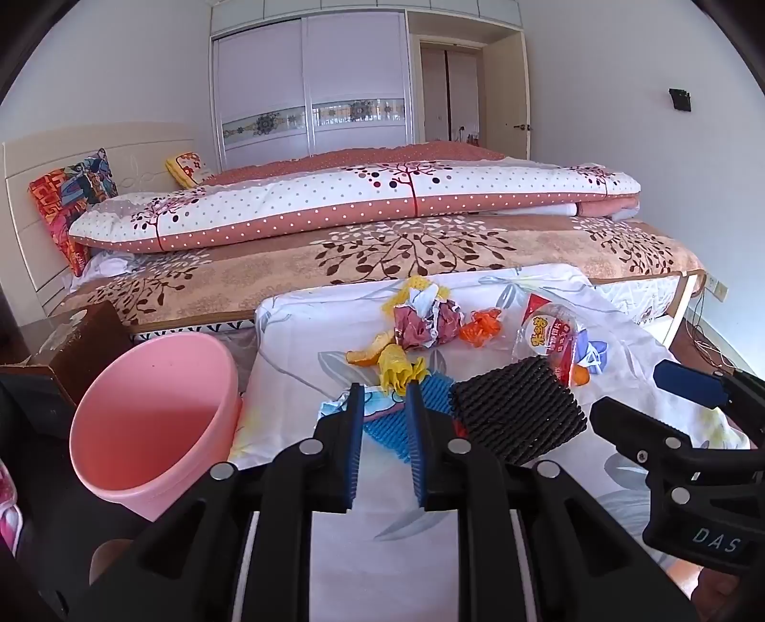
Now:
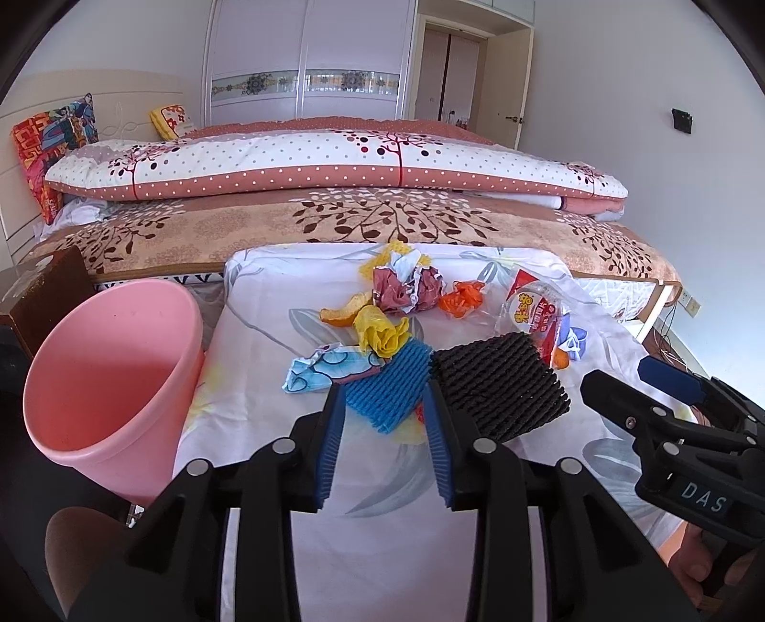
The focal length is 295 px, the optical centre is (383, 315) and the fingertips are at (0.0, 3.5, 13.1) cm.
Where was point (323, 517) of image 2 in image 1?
[352, 540]
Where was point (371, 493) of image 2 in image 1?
[398, 518]
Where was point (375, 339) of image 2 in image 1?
[394, 380]
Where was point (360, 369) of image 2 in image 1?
[385, 406]
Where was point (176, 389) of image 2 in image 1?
[218, 433]
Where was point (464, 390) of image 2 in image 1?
[482, 418]
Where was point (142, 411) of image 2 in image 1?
[188, 453]
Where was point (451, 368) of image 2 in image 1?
[469, 398]
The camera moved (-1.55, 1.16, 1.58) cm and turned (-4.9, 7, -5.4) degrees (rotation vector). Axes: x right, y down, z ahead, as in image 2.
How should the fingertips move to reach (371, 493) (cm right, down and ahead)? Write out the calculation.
In image 1: (398, 518)
Lens distortion: noticeable, but triangulation still works here
Corrected for the turn = (398, 518) rotated by (4.9, -7, 5.4) degrees = (345, 483)
Disparity in x = 345 − 371 = -26 px
Pixels from centre = 345 − 383 = -38 px
Depth = (focal length × move right − pixels from centre × move ahead) / disparity = (295 × (-1.55) − (-38) × 1.58) / (-26) = (-457.25 − (-60.04)) / (-26) = -397.21 / (-26) = 15.3 cm
Right of the camera ≈ -0.7 cm
Down from the camera ≈ 10.6 cm
From the fingertips = (right, down, depth) − fingertips = (-0.7, 10.6, 15.3) − (0.0, 3.5, 13.1) = (-0.7, 7.1, 2.2) cm
Between the fingers? no
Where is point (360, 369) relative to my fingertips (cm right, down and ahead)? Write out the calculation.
In image 1: (385, 406)
Lens distortion: small
Corrected for the turn = (385, 406) rotated by (4.9, -7, 5.4) degrees = (342, 378)
Disparity in x = 342 − 360 = -18 px
Pixels from centre = 342 − 383 = -41 px
Depth = (focal length × move right − pixels from centre × move ahead) / disparity = (295 × (-1.55) − (-41) × 1.58) / (-18) = (-457.25 − (-64.78)) / (-18) = -392.47 / (-18) = 21.8 cm
Right of the camera = (x − centre x) × depth / focal length = (360 − 383) × 21.8 / 295 = -1.7 cm
Down from the camera = (y − centre y) × depth / focal length = (369 − 315) × 21.8 / 295 = 4.0 cm
From the fingertips = (right, down, depth) − fingertips = (-1.7, 4.0, 21.8) − (0.0, 3.5, 13.1) = (-1.7, 0.5, 8.7) cm
Between the fingers? no
